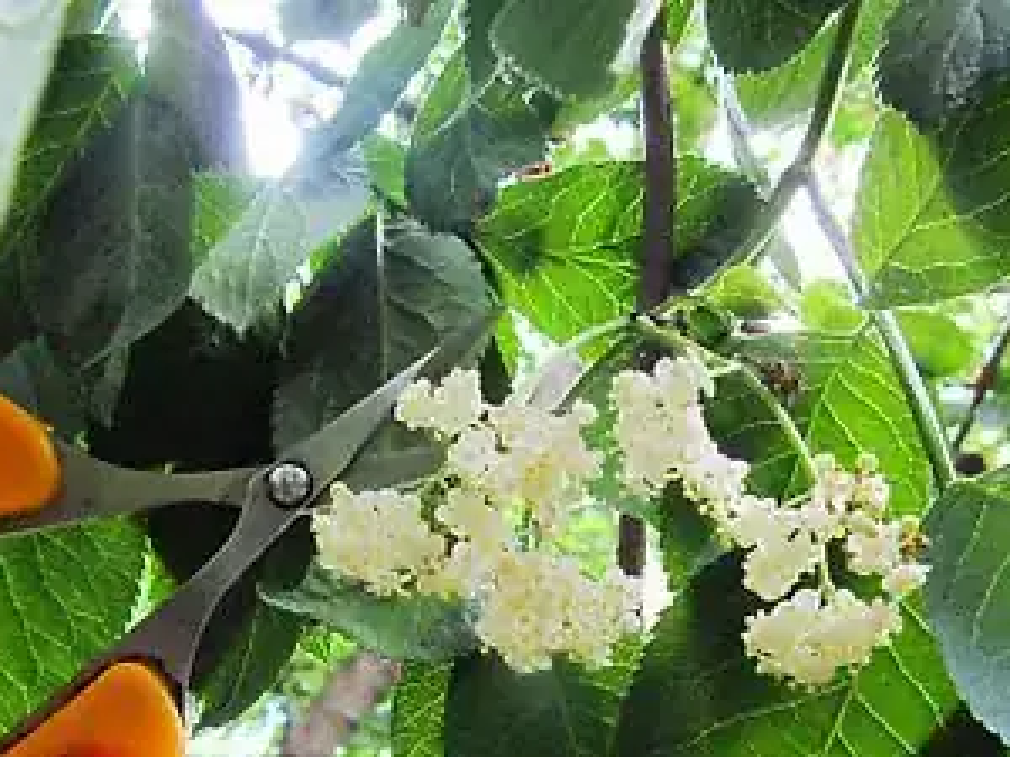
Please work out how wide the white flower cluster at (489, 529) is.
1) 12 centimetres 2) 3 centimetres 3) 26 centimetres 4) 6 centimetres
4) 6 centimetres
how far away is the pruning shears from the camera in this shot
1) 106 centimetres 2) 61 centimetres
2) 61 centimetres
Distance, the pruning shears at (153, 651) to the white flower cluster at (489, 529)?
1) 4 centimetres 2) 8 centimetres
2) 8 centimetres
